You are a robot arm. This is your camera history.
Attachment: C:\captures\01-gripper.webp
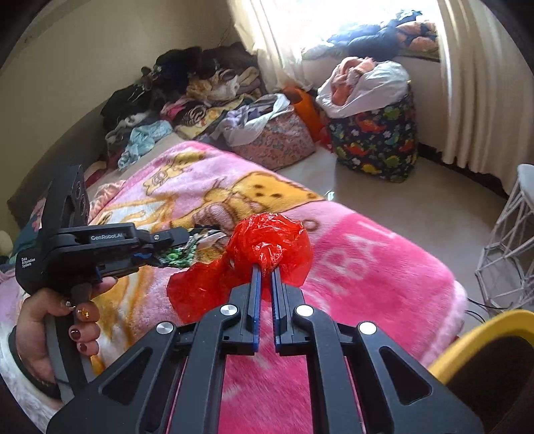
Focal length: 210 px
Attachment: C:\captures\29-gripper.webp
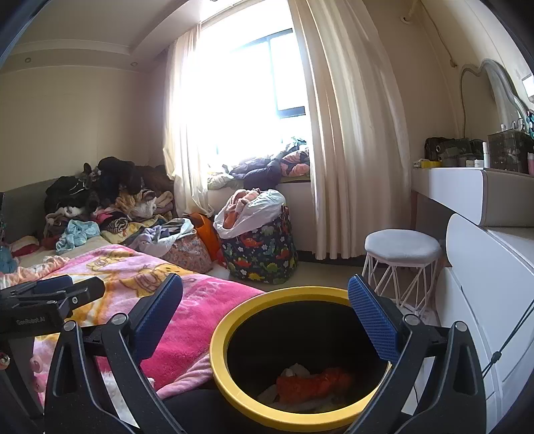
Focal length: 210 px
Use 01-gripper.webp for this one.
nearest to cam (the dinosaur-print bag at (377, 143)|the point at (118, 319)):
point at (118, 319)
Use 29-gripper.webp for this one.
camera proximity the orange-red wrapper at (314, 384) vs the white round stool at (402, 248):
orange-red wrapper
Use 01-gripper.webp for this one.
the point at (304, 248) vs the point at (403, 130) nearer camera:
point at (304, 248)
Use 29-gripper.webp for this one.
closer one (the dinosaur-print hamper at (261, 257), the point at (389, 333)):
point at (389, 333)
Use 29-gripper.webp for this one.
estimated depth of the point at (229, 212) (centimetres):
135
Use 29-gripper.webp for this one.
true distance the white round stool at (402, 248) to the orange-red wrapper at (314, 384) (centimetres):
60
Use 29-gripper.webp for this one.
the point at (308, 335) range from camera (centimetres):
35
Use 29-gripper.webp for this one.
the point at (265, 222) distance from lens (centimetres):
124
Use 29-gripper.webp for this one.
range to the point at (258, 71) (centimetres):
213
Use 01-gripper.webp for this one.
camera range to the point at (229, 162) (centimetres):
43
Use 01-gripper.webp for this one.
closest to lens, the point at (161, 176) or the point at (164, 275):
point at (164, 275)
